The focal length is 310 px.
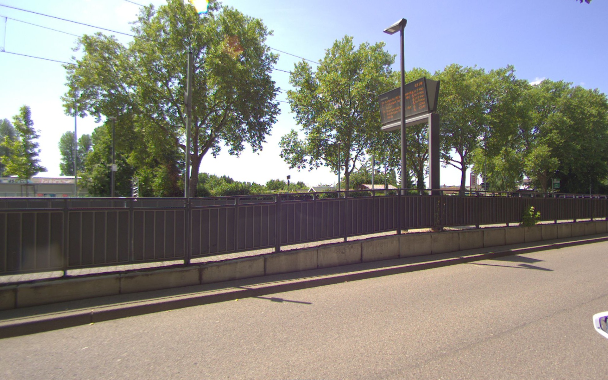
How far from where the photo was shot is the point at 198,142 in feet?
103

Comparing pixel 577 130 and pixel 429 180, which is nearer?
pixel 429 180

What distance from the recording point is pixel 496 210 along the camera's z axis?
28.3 ft

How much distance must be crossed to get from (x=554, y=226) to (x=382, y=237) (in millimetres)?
7498

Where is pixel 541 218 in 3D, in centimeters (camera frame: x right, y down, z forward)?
(745, 81, 986)

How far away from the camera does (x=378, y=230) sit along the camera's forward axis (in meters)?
6.49

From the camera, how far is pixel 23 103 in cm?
2554

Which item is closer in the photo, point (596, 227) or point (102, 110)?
point (596, 227)

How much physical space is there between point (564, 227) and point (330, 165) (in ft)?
99.4

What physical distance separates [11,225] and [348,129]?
35.0 metres

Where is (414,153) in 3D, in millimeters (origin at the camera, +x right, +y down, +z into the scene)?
(14918, -5175, 43228)

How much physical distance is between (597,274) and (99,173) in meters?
57.2

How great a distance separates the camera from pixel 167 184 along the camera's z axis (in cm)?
3282

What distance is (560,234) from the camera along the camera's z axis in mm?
9745

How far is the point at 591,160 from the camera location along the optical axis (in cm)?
5703

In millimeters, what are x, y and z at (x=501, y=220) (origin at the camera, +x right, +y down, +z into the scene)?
(5732, 787, 9164)

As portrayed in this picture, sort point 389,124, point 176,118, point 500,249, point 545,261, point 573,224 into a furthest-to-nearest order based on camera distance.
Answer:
point 176,118
point 573,224
point 389,124
point 500,249
point 545,261

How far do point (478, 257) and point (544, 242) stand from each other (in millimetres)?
3441

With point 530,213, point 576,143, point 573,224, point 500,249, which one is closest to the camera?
point 500,249

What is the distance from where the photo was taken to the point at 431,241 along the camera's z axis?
7015 mm

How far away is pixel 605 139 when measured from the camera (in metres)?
57.8

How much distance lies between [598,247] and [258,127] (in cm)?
2341

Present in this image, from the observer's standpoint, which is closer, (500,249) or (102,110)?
(500,249)
